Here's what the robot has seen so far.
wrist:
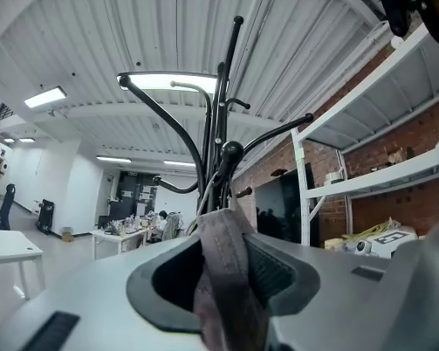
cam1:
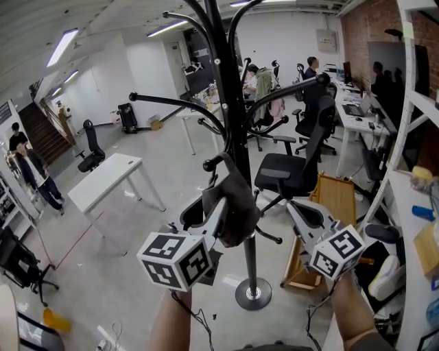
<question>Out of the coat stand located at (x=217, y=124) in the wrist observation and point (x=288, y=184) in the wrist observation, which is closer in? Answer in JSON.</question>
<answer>{"answer": "coat stand located at (x=217, y=124) in the wrist observation"}</answer>
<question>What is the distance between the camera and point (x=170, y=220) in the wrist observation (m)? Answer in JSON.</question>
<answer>{"answer_m": 2.09}</answer>
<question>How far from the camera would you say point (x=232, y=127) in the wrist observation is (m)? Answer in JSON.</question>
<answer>{"answer_m": 2.51}</answer>
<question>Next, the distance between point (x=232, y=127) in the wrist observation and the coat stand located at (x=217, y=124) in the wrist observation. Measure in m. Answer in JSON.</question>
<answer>{"answer_m": 2.43}</answer>
